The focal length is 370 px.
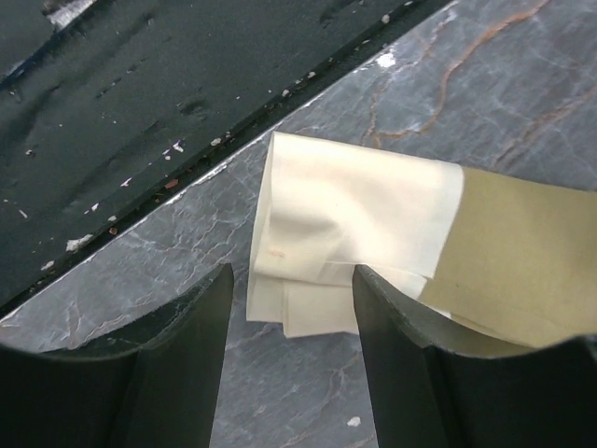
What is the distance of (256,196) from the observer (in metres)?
0.150

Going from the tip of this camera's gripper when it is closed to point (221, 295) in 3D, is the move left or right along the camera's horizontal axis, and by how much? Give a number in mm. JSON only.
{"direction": "left", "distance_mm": 25}

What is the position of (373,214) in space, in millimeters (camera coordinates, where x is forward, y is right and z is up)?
(147, 31, 4)

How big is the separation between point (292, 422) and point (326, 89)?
0.166m

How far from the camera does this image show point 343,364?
0.182m

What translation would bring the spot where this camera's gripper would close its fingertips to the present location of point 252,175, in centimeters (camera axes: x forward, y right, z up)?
(-0.2, -1.6, 4.0)

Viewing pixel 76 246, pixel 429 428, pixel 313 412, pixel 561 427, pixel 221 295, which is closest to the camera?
pixel 561 427

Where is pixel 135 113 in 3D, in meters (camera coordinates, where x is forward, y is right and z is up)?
(0.135, -0.060, 0.042)

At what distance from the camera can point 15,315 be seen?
0.530 feet

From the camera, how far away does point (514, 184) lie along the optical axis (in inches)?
5.91

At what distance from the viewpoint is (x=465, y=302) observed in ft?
0.522

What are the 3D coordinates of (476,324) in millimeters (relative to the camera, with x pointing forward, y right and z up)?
(163, 81, -45)

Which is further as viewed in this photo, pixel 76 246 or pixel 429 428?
pixel 76 246

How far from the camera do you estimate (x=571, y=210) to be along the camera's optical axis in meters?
0.155

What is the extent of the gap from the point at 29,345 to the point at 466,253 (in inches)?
7.92

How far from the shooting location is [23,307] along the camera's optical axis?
160 mm

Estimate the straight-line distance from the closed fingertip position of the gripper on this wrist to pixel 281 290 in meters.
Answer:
0.014

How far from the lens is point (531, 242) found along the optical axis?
0.155 meters

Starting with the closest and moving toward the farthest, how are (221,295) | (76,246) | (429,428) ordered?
(429,428) → (221,295) → (76,246)

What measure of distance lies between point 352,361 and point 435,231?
0.256 ft

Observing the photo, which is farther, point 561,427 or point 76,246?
point 76,246

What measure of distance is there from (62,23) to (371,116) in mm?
113

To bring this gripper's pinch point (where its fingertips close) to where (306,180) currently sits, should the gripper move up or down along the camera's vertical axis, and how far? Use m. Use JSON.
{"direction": "up", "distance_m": 0.038}

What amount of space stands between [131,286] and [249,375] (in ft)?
0.236

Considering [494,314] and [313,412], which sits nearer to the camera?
[494,314]

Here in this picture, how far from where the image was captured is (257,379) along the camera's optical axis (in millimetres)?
182
